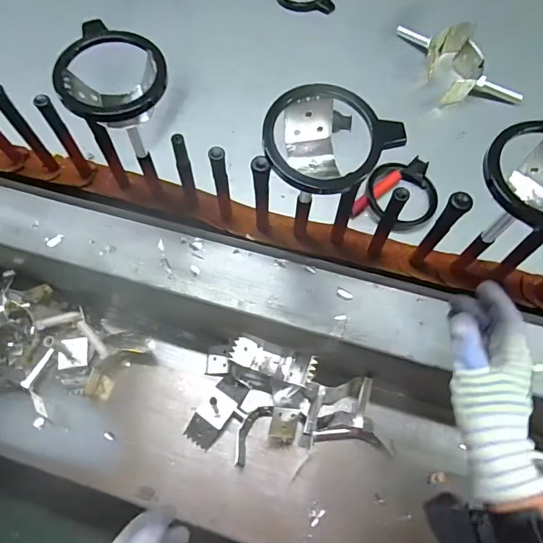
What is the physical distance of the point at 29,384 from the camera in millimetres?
659

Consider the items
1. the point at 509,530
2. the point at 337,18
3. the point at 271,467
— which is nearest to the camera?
the point at 509,530

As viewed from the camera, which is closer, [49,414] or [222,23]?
[49,414]

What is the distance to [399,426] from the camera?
647mm

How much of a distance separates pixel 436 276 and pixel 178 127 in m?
0.449

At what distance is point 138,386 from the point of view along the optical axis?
687 mm

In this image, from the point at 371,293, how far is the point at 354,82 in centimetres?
42.3

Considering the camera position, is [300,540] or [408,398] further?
[408,398]

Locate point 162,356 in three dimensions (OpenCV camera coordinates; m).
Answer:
(-0.181, 0.141, 0.699)

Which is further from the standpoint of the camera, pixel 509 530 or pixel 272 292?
pixel 272 292

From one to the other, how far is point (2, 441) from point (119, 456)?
0.186 metres

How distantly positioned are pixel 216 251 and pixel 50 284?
33.0 cm

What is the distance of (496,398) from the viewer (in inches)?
13.38

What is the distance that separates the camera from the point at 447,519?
34.3cm

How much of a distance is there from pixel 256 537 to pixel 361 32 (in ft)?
2.851

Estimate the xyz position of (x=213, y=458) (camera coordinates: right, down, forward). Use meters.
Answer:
(-0.089, 0.286, 0.647)

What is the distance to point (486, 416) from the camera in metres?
0.339

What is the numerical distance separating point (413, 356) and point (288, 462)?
10.33 inches

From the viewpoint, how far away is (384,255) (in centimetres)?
55.3

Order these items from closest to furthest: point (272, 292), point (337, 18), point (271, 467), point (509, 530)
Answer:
1. point (509, 530)
2. point (272, 292)
3. point (271, 467)
4. point (337, 18)

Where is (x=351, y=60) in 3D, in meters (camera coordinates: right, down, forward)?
(0.147, -0.388, 0.779)

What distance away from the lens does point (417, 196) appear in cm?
61.4

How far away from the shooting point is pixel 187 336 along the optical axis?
2.356 ft
